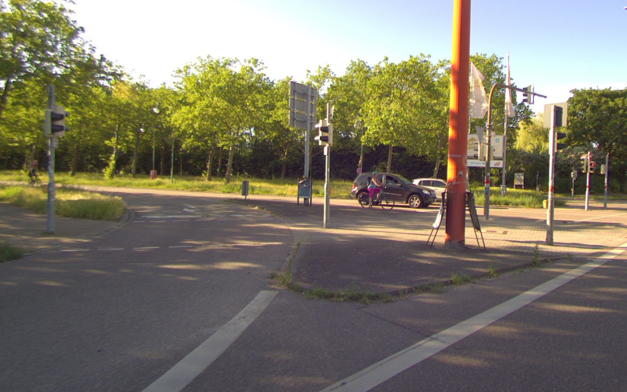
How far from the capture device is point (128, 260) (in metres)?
7.69

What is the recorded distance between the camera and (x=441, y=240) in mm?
10342

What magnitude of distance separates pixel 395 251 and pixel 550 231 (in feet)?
23.9

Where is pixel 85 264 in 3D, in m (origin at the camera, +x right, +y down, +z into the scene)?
(-3.74, 1.09, 7.37)

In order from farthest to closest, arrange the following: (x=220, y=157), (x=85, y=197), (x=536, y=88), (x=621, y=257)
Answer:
(x=220, y=157) → (x=536, y=88) → (x=85, y=197) → (x=621, y=257)

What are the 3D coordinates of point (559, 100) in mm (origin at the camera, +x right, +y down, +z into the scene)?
(6294, -2350, 10466)

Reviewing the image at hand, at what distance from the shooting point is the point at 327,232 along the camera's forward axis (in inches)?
446

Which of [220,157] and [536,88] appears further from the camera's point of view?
[220,157]

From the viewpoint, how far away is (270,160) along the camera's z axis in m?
75.0

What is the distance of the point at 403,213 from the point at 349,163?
4949cm

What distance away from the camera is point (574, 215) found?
720 inches

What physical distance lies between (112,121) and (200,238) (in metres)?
40.1

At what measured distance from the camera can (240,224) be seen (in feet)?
42.0

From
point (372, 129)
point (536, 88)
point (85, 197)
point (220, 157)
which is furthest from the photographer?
point (220, 157)

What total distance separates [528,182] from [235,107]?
127 feet

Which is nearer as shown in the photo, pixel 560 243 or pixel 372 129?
pixel 560 243

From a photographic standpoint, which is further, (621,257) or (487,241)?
(487,241)

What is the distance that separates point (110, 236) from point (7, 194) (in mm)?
12731

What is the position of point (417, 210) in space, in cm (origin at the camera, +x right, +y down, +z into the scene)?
(453, 62, 1835)

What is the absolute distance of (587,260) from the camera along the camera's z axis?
8218 millimetres

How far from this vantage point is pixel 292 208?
17422 millimetres

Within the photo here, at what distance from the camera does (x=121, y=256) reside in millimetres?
8081

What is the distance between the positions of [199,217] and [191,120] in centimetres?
2132
